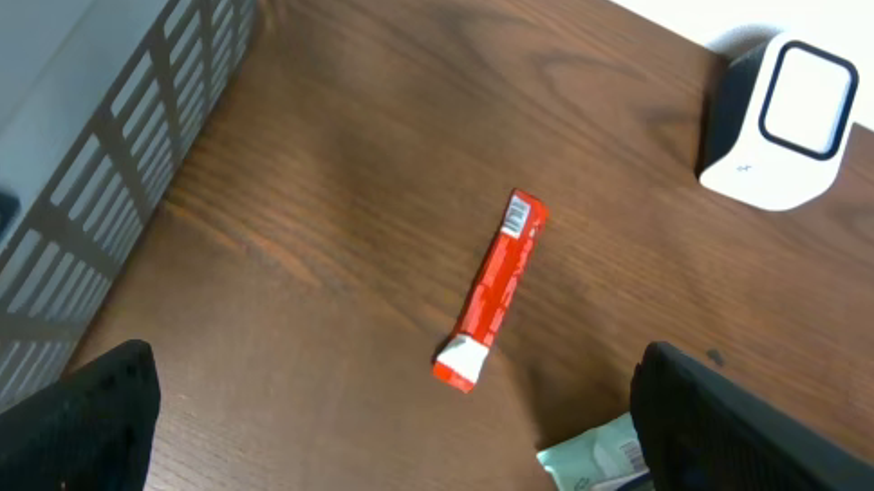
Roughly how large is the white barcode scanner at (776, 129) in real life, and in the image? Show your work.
Real size ~ 14.0 cm
Edges: (754, 206), (802, 40)
Size in the image = sqrt((802 - 754)**2 + (206 - 40)**2) = 173 px
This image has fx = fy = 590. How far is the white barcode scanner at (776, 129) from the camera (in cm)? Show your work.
Depth = focal length * real size / size in the image = 590 * 14.0 / 173 = 47.7 cm
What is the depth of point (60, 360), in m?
0.31
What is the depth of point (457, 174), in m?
0.46
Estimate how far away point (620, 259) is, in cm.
46.5
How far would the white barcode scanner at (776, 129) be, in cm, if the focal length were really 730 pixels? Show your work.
Depth = focal length * real size / size in the image = 730 * 14.0 / 173 = 59.1 cm
